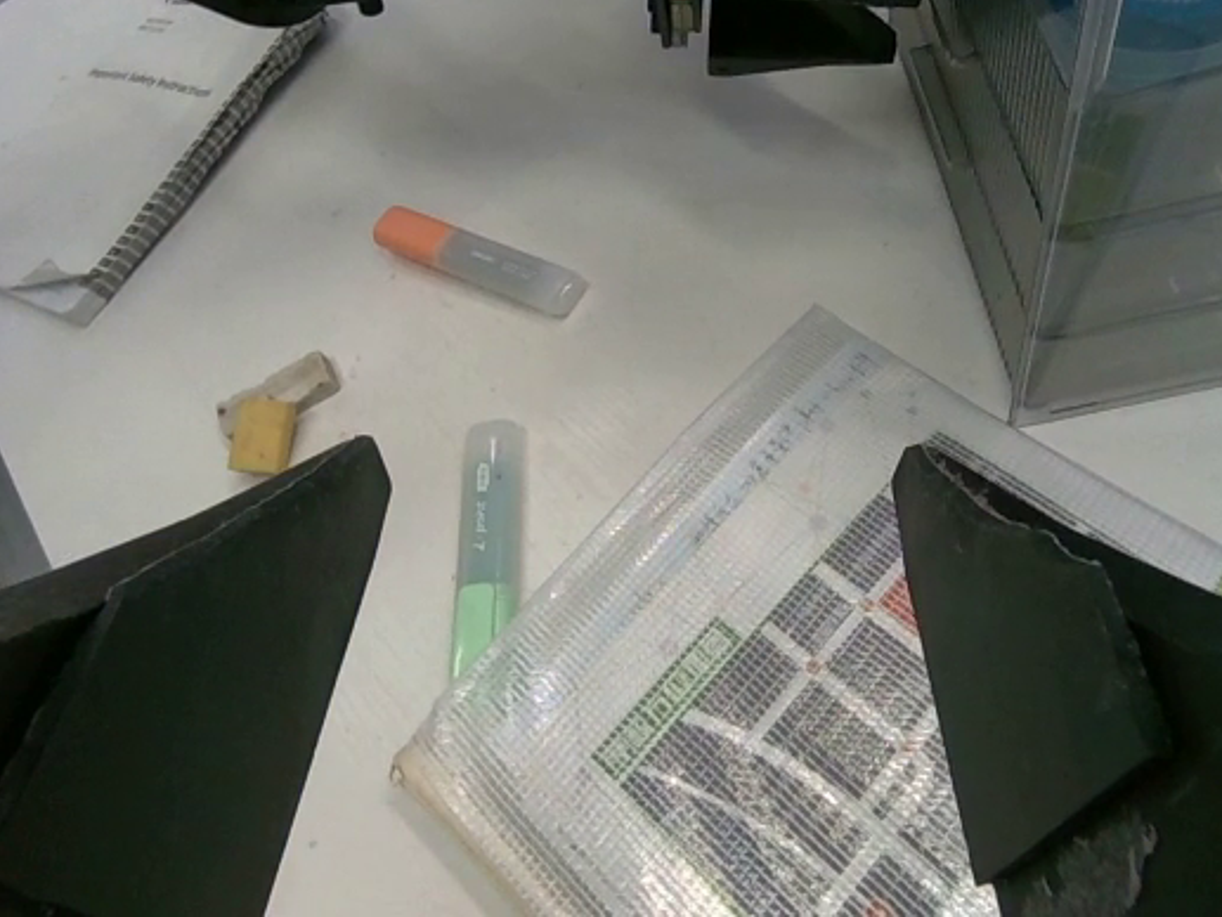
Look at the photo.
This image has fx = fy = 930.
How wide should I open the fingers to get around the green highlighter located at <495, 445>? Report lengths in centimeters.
2.6 centimeters or so.
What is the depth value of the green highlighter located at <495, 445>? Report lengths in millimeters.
It's roughly 397 millimeters from the lens.
